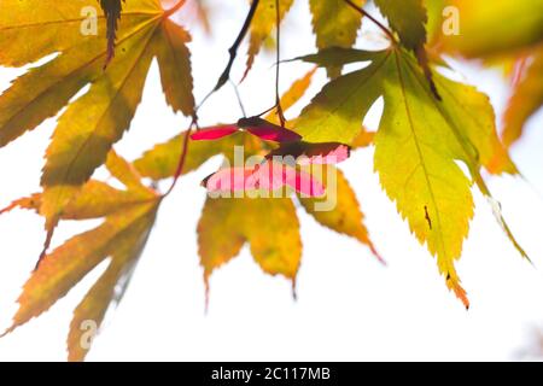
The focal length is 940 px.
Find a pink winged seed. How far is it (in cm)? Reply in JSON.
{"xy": [264, 180], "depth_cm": 25.1}
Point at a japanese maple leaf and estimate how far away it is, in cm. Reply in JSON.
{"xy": [415, 142], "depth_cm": 27.9}
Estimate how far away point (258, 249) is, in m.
0.327
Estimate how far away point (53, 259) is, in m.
0.305
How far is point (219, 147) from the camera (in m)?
0.342
